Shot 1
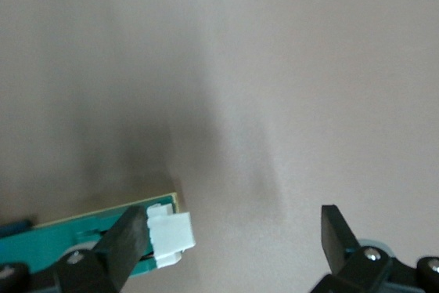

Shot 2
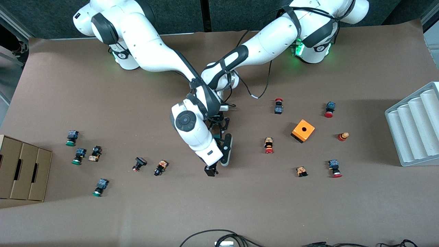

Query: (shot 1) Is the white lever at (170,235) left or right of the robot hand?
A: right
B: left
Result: B
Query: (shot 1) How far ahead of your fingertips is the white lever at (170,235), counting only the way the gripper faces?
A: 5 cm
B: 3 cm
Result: B
